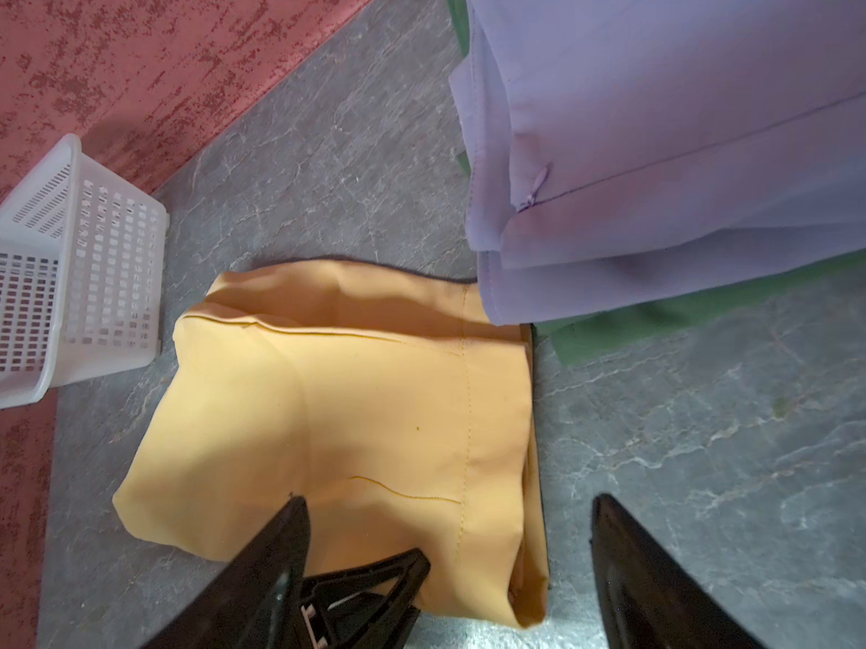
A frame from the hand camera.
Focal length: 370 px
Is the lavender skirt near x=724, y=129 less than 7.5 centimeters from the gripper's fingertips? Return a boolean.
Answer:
False
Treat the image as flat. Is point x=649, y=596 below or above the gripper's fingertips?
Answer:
Below
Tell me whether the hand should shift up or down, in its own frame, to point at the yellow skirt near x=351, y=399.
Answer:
down
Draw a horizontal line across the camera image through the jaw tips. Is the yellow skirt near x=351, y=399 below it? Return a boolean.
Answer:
False
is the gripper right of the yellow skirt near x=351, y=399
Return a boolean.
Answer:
True
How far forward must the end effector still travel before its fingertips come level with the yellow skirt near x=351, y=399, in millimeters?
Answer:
147
